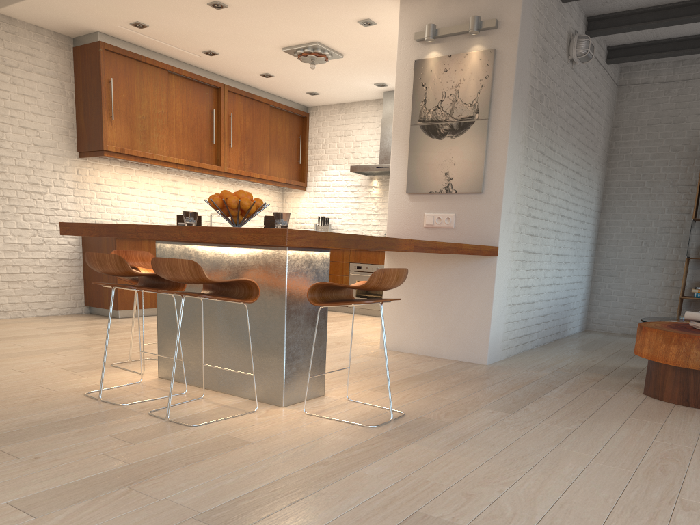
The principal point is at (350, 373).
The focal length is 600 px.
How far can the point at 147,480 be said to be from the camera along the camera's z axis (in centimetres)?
214

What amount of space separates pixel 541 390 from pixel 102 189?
5.26m

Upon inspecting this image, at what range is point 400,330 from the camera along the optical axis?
5114 mm

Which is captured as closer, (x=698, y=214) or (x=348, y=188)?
(x=698, y=214)

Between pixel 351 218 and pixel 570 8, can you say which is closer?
pixel 570 8

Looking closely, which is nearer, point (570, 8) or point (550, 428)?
point (550, 428)

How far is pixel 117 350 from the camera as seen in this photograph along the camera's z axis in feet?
15.0

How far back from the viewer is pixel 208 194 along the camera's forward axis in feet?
25.7

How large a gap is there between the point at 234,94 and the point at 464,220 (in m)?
4.24

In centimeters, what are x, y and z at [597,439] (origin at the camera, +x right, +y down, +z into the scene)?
(120, 32, 290)

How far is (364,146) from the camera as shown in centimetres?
814

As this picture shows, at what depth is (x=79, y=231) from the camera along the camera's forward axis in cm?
330

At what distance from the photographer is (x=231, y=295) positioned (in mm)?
3012

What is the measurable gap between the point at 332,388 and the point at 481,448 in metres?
1.25

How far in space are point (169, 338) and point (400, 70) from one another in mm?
2908

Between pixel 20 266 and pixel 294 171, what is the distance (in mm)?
4062

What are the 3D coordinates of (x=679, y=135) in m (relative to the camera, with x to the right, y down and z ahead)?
(3.64, -2.64, 6.60)

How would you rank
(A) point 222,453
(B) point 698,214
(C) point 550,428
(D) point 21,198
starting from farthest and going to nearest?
(B) point 698,214 → (D) point 21,198 → (C) point 550,428 → (A) point 222,453

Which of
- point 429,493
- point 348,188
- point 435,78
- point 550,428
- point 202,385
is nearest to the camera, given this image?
point 429,493

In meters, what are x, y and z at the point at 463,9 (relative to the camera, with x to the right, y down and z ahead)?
(0.84, -2.70, 4.42)

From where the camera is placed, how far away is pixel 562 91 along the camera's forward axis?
5222 millimetres

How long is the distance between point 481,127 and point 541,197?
1051 mm

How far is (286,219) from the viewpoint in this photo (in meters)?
3.09
